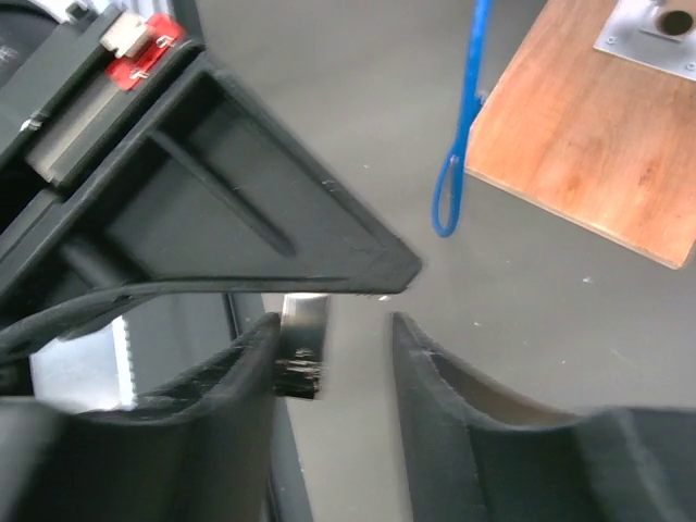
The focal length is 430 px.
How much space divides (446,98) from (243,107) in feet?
1.280

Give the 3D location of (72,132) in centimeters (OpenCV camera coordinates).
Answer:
(-6.6, -3.2, 10.1)

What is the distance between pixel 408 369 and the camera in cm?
10.1

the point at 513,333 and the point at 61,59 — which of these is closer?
the point at 61,59

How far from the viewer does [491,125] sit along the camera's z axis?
42.5 centimetres

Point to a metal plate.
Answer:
[650,30]

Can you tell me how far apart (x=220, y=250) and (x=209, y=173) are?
0.069ft

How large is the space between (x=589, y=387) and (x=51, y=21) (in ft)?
1.371

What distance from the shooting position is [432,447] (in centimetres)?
6.9

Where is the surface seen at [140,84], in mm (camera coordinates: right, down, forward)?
(-50, -43, 101)

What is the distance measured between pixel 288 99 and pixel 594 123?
12.70 inches

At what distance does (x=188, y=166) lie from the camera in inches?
4.40

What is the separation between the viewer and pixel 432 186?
17.04 inches

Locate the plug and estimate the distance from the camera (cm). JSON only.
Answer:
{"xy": [303, 346], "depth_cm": 12.5}

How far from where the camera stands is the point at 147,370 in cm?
43.6

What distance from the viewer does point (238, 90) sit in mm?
109

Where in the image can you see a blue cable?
[462, 131]

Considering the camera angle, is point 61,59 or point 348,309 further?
point 348,309

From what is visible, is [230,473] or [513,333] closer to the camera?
[230,473]

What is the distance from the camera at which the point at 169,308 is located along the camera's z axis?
1.473ft
